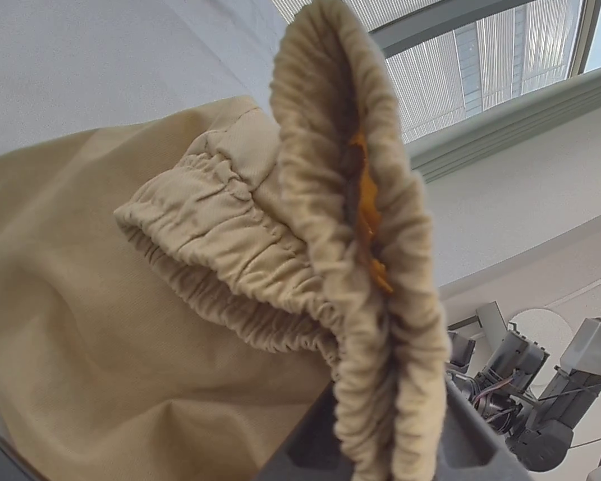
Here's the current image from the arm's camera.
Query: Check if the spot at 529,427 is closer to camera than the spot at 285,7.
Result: yes
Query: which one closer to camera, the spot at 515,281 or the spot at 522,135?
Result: the spot at 522,135
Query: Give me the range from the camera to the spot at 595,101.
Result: 1.26 m
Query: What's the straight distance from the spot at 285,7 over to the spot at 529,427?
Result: 1.45 m
